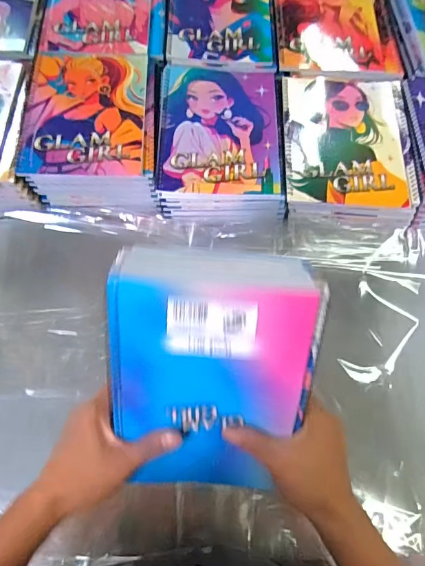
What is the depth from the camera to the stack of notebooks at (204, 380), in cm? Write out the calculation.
Opposite edges: (216, 251), (216, 484)
Real span parallel to the image plane ≈ 19.4 cm
Apparent span = 484 - 251 = 233 px
Focal length ≈ 400 px
Distance from the camera = focal length · real span / apparent span = 400 · 19.4 / 233 = 33.3 cm
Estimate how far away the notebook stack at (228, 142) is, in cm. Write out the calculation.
Opposite edges: (220, 70), (220, 217)
Real span parallel to the image plane ≈ 19.4 cm
Apparent span = 217 - 70 = 147 px
Distance from the camera = focal length · real span / apparent span = 400 · 19.4 / 147 = 52.8 cm
